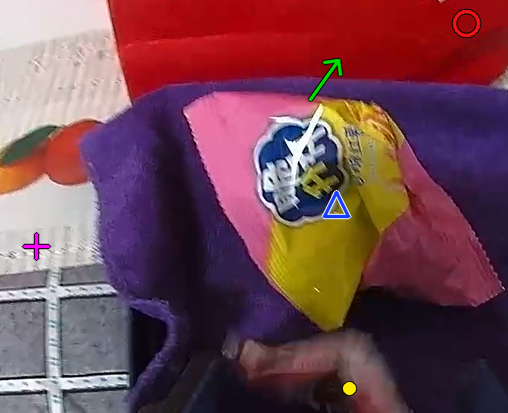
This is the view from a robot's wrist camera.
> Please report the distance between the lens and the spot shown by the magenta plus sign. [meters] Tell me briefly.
Depth: 0.199 m.
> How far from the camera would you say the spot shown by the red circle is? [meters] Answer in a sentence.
Its depth is about 0.203 m.
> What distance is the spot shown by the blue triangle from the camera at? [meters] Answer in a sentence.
The spot shown by the blue triangle sits about 0.149 m away.
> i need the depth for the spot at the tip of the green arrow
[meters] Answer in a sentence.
It's roughly 0.223 m from the lens.
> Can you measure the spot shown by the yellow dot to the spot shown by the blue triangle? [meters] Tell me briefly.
Close to 0.064 m.
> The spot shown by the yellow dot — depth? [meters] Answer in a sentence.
I'd estimate 0.143 m.
